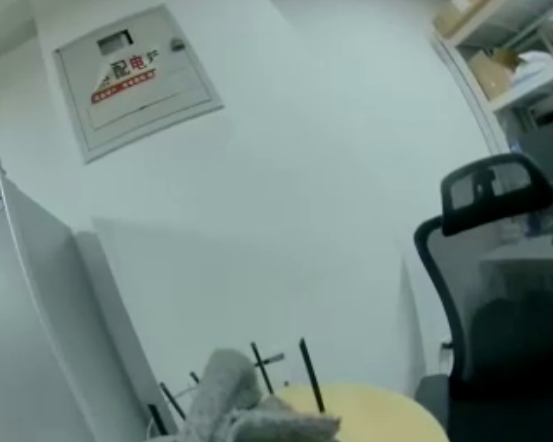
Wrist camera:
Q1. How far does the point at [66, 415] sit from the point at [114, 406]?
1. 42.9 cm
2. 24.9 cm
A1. 2. 24.9 cm

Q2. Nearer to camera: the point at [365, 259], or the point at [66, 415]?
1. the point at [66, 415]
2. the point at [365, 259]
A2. 1. the point at [66, 415]

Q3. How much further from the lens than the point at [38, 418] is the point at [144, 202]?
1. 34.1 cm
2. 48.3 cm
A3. 2. 48.3 cm

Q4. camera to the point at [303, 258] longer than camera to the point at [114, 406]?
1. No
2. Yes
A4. 2. Yes

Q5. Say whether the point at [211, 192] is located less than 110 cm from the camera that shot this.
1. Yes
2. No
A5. 1. Yes

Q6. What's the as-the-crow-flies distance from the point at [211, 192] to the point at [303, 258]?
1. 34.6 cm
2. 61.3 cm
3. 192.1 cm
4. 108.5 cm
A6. 1. 34.6 cm

